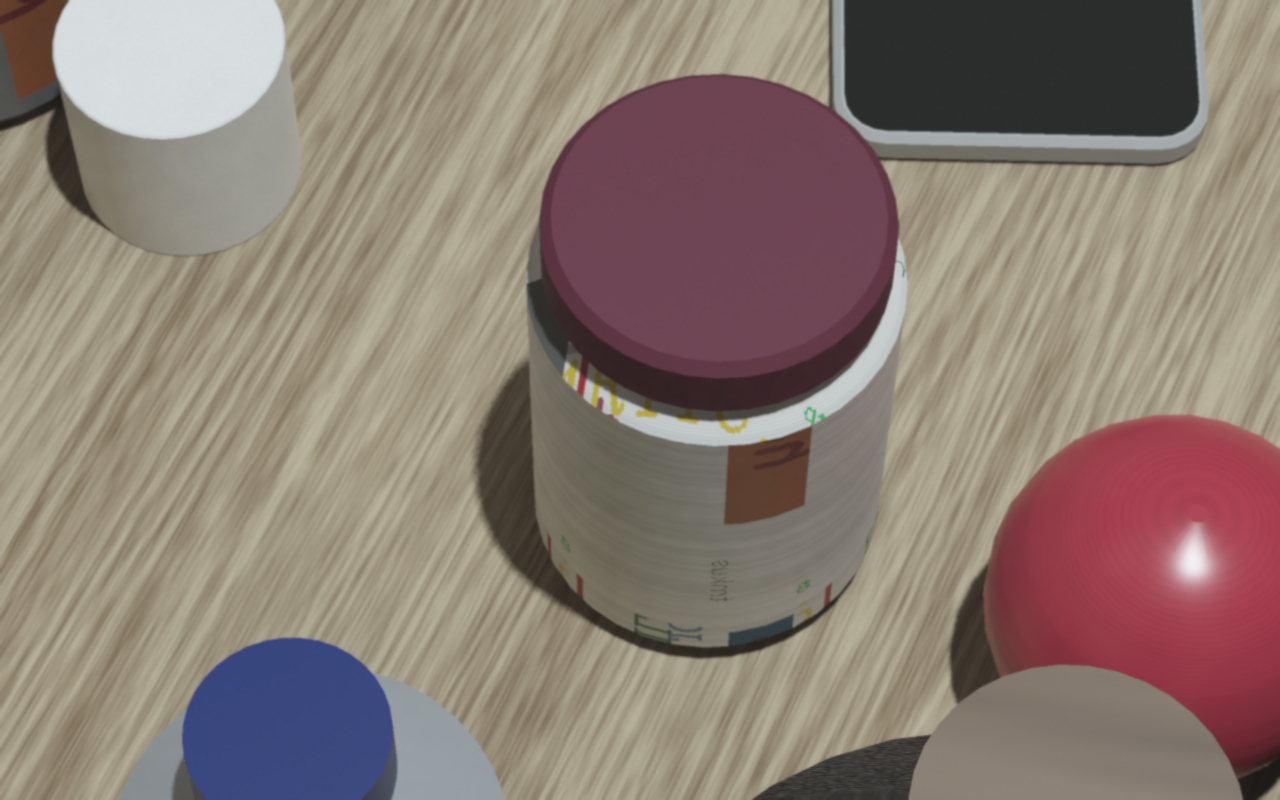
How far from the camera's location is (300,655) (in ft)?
1.690

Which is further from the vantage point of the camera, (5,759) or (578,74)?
(578,74)

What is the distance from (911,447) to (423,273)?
10.3cm

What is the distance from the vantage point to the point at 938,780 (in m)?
0.319

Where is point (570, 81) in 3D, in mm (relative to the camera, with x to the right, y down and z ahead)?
(-14, -65, 733)

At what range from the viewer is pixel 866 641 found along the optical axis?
67.1 centimetres

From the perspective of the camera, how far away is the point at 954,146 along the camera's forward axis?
719mm

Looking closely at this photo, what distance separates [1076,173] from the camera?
2.372 feet

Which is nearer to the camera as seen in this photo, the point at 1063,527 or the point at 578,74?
the point at 1063,527

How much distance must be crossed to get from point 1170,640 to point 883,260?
82 mm

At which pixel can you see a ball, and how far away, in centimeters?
(1152, 571), 60.6 centimeters

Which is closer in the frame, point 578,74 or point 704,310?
point 704,310

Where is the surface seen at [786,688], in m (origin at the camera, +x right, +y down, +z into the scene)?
(0.027, 0.054, 0.666)

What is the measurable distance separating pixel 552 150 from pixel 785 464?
0.140 meters

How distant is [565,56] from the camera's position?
28.99 inches

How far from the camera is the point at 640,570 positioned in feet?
2.106

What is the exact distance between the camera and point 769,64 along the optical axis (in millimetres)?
736

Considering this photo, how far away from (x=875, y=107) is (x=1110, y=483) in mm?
132
